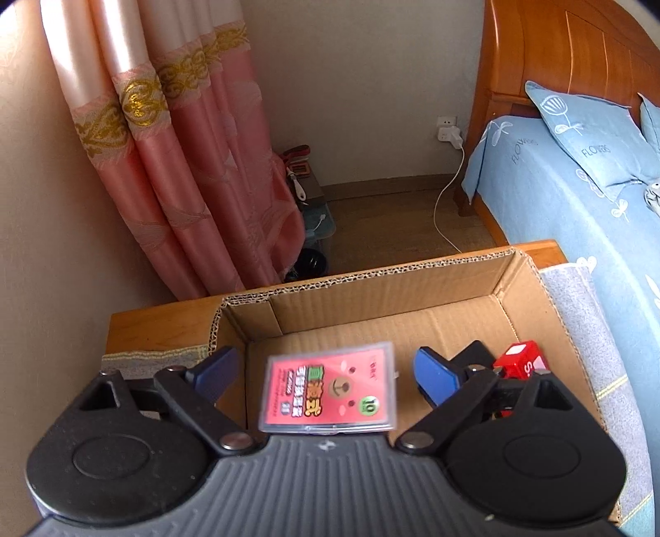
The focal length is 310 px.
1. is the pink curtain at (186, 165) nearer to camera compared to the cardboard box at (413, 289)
nope
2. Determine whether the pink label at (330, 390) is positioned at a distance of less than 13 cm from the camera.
nope
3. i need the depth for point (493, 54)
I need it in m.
0.627
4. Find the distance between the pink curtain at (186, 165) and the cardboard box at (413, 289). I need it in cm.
28.7
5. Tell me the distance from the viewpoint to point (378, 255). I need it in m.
1.048
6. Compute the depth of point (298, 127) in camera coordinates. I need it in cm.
95.0
